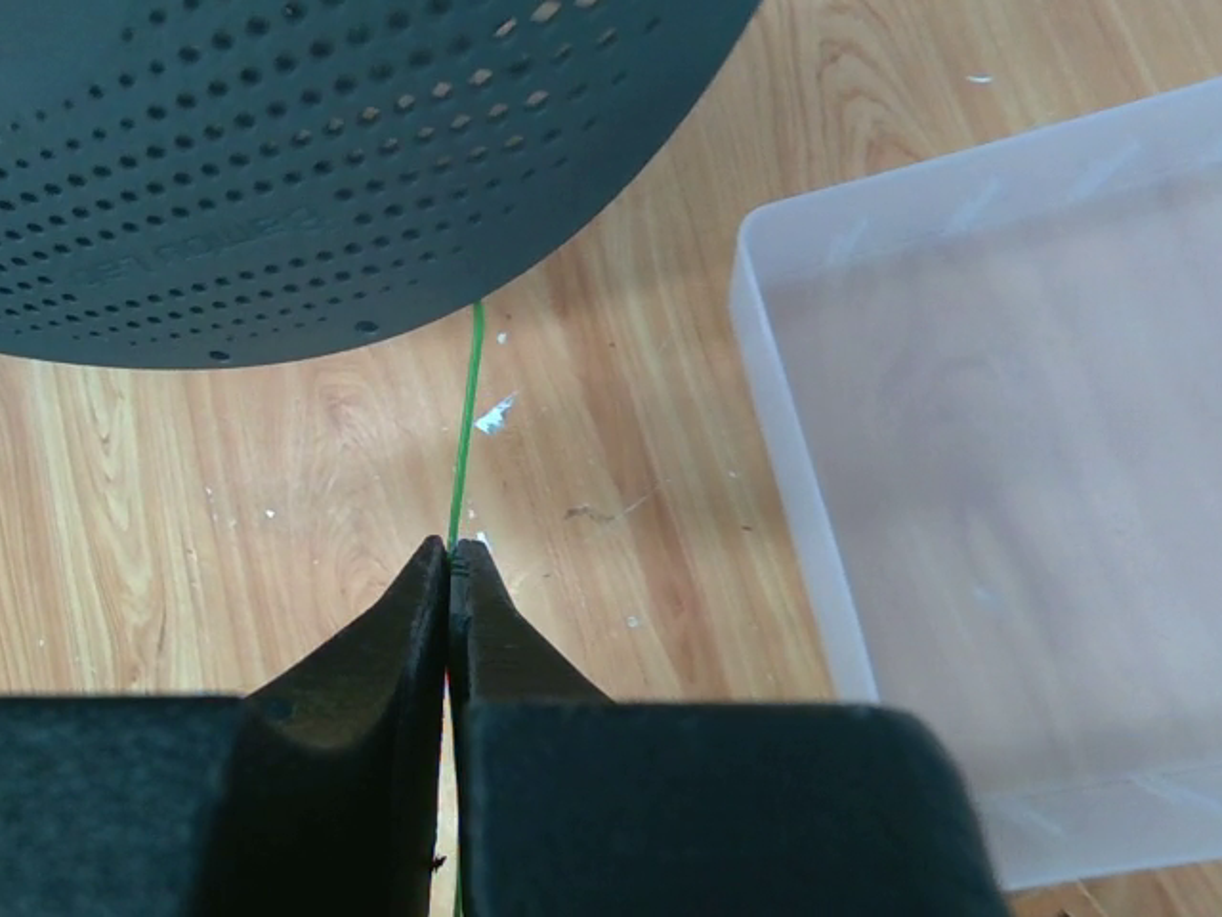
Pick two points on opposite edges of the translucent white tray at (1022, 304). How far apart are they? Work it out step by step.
Physical size ~ 17.3 cm
Edges: (1012, 139), (1115, 869)
Size in pixels = sqrt((1115 - 1012)**2 + (869 - 139)**2) = 737 px
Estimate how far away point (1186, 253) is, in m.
0.240
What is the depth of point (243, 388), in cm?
30.2
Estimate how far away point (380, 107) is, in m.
0.094
